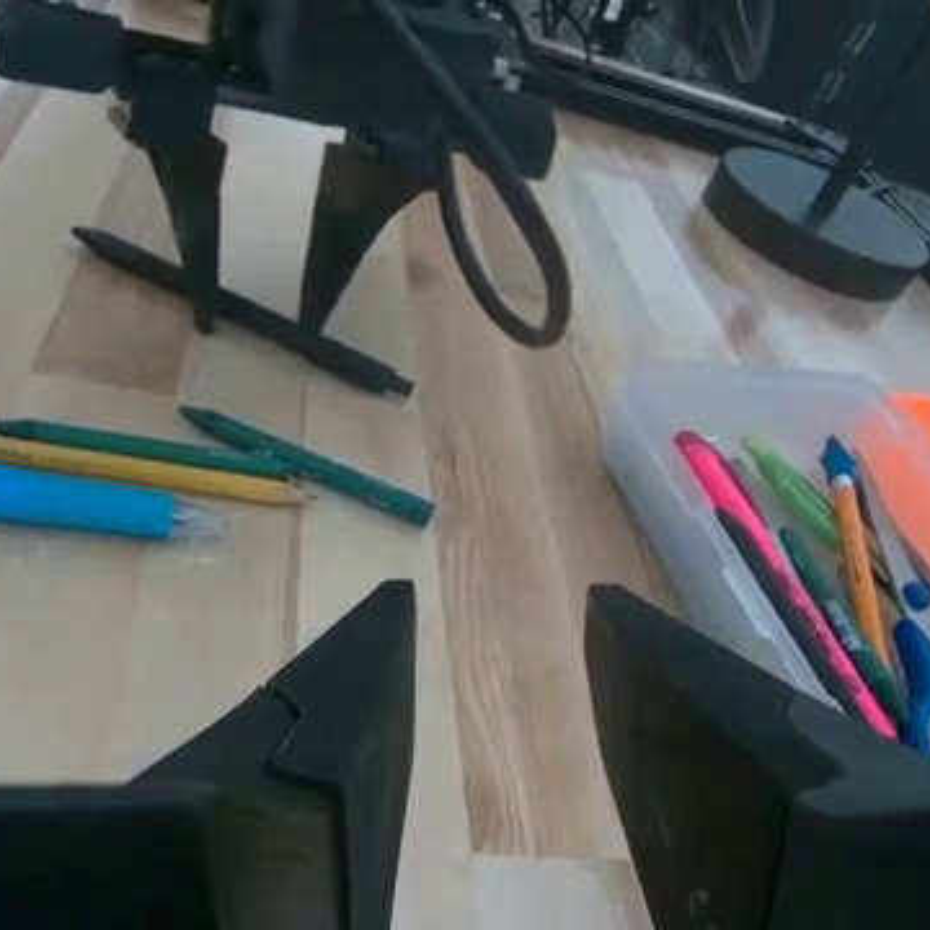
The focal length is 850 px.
- Suppose the green pencil located at (34, 430) and the green pen located at (251, 440) swapped spots. In the image, which side of the green pencil located at (34, 430) would the green pen located at (251, 440) then be on: left or right?
- left
- Which edge should a side-to-side scan start from, right or left, if the green pen located at (251, 440) is meant to come ahead of the green pencil located at (34, 430)?
- right
